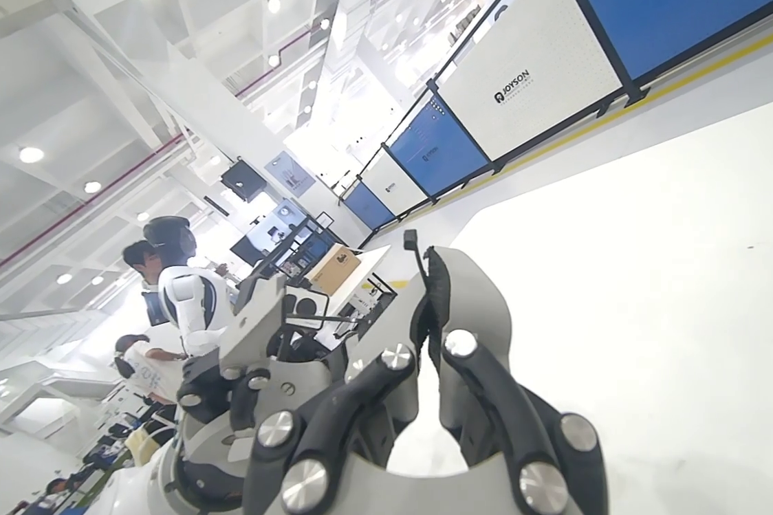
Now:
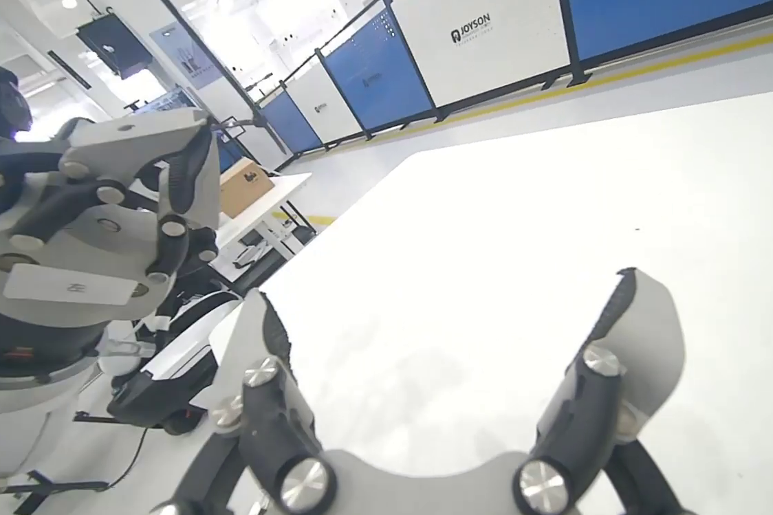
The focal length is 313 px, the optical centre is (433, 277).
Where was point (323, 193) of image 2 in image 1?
[401, 260]
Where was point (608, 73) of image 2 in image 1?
[667, 83]
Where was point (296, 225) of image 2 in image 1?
[381, 292]
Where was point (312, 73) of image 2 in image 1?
[381, 162]
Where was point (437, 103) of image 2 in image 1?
[491, 157]
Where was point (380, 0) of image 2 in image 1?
[428, 90]
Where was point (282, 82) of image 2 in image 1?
[358, 175]
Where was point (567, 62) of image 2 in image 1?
[618, 86]
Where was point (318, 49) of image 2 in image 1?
[383, 143]
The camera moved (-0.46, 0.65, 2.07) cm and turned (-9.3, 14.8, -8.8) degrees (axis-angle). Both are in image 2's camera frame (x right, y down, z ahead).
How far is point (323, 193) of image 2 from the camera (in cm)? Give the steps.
Same point in image 1: (401, 260)
Lens distortion: small
Corrected for the turn = (401, 260) rotated by (9.3, -14.8, 8.8) degrees = (321, 194)
Shift in x = 321 - 323 = -2 px, too small to triangulate
Estimated depth ~ 308.8 cm
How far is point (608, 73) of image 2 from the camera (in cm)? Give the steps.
Same point in image 1: (667, 83)
Lens distortion: small
Corrected for the turn = (667, 83) rotated by (9.3, -14.8, 8.8) degrees = (603, 76)
Shift in x = 603 - 608 = -5 px, too small to triangulate
Estimated depth ~ 197.4 cm
